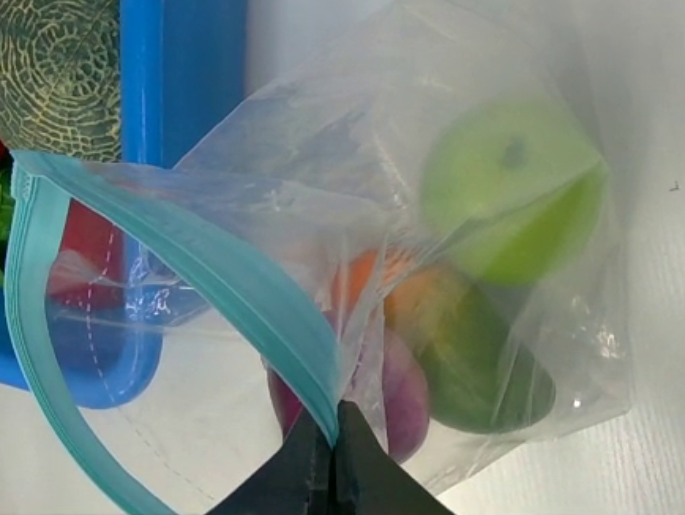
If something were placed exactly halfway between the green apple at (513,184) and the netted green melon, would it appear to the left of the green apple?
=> yes
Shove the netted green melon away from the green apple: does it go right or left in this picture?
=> left
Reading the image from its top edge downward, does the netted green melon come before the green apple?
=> yes
